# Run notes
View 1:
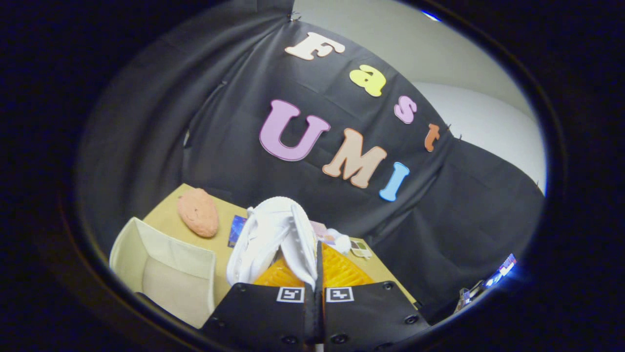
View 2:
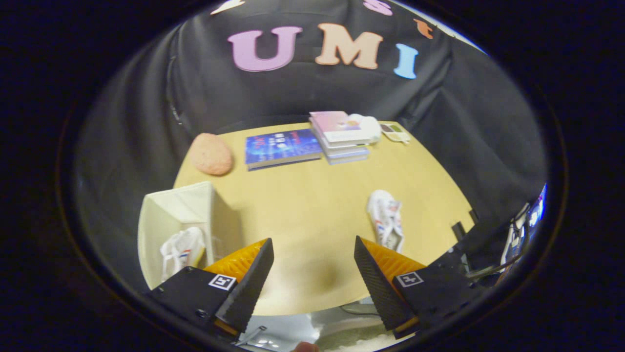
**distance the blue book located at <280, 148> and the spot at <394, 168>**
~44.5 cm

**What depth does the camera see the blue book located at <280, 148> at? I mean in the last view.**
Close to 54.5 cm.

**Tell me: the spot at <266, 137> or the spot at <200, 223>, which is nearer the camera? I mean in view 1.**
The spot at <200, 223> is nearer the lens.

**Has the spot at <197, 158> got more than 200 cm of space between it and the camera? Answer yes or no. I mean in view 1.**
no

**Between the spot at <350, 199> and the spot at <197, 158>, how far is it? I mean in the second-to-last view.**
Straight line: 94.7 cm.

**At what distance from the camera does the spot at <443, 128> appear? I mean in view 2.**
The depth is 82.1 cm.

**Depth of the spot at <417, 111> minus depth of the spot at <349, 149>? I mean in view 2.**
It's 30.5 cm farther away.

